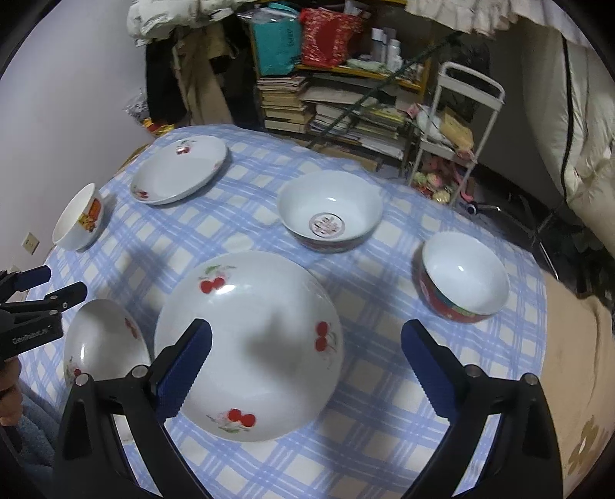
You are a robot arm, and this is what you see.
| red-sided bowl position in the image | (463, 276) |
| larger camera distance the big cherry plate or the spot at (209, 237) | the spot at (209, 237) |
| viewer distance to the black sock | no black sock visible |
